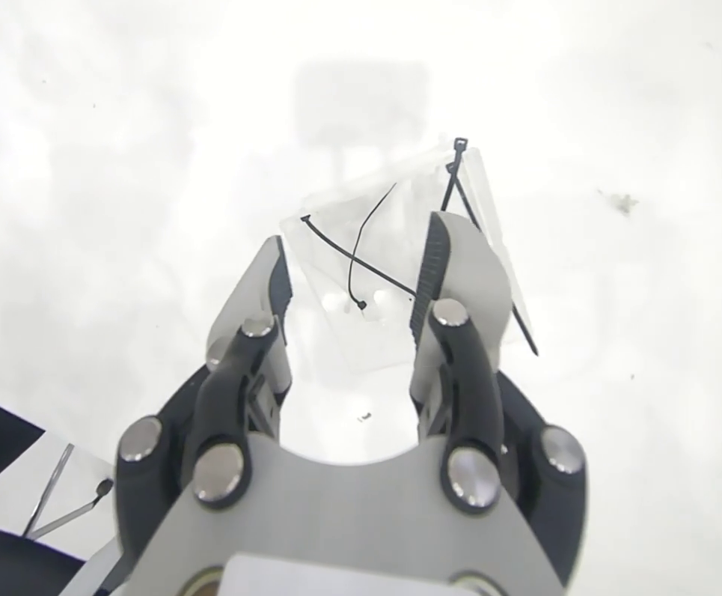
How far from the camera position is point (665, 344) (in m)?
0.196

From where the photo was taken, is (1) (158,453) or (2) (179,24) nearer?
(1) (158,453)

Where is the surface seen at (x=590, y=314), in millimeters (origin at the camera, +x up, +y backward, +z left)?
(-6, -194, -127)

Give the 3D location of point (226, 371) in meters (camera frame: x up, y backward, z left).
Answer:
(-0.016, -0.079, 0.031)

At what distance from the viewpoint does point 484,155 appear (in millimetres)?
158

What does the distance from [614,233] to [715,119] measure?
0.060 meters

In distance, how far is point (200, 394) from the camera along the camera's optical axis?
3.03 inches

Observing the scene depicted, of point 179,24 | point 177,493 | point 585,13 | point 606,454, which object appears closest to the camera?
point 177,493

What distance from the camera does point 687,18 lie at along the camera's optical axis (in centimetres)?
12.0

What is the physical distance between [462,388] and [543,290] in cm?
14.4

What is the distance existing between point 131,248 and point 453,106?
8.65 inches

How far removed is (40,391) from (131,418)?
9.0 centimetres

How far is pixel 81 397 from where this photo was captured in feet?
0.996

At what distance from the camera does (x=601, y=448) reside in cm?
24.0

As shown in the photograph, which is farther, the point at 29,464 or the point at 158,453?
the point at 29,464

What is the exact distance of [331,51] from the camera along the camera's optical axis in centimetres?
14.2

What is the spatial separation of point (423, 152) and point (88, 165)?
205 millimetres

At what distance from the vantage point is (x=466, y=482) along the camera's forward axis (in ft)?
0.202

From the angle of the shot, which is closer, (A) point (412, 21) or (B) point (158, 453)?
(B) point (158, 453)

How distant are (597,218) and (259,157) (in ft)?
0.589

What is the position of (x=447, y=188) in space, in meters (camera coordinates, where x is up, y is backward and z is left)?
(0.057, -0.163, -0.044)

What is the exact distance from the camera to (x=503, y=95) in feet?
0.468

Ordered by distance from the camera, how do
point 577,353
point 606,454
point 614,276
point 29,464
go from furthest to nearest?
point 29,464 > point 606,454 > point 577,353 > point 614,276
